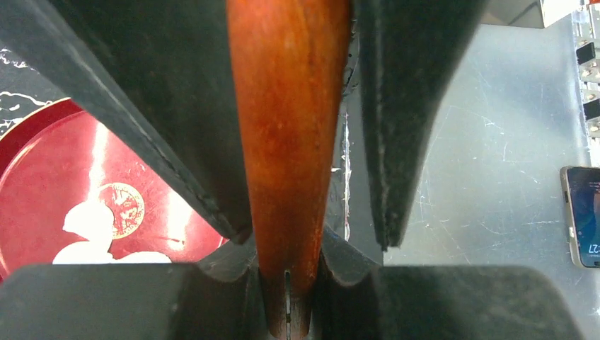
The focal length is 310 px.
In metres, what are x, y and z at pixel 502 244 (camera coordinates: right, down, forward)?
(0.321, 0.110, 0.469)

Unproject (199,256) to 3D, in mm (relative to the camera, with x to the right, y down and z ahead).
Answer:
(-121, 107, 390)

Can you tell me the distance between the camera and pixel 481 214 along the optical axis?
471 millimetres

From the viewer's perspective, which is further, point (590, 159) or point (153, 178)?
point (590, 159)

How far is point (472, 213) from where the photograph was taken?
46.9 cm

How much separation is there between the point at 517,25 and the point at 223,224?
0.70 meters

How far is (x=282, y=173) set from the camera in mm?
52

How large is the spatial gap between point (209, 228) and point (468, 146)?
418 mm

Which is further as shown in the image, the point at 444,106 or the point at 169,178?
the point at 444,106

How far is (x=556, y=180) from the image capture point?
0.51 meters

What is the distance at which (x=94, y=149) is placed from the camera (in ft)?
1.29

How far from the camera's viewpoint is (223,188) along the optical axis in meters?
0.07

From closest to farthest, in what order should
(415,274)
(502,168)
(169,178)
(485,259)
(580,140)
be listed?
1. (415,274)
2. (169,178)
3. (485,259)
4. (502,168)
5. (580,140)

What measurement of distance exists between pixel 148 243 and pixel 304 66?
0.40m

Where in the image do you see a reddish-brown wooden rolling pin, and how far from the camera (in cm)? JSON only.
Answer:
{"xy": [290, 142], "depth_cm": 4.8}

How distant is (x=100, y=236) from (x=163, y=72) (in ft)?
1.32

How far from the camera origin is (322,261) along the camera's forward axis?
8.1 cm

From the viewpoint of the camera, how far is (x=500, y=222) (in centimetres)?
47.5
